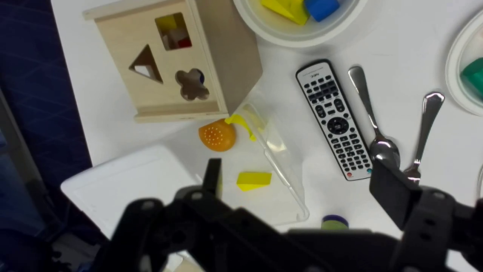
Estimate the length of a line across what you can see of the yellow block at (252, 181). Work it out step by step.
Real size ≈ 6.7 cm
Opposite edges: (236, 181), (270, 181)
Apparent size = 270 − 236 = 34 px
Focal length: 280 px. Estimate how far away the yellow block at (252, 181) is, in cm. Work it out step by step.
Depth = focal length × real size / apparent size = 280 × 6.7 / 34 = 55.2 cm
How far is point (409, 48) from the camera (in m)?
0.346
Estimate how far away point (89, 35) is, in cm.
49.0
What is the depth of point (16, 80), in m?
1.802
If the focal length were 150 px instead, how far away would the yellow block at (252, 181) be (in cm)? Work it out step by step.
Depth = focal length × real size / apparent size = 150 × 6.7 / 34 = 29.6 cm
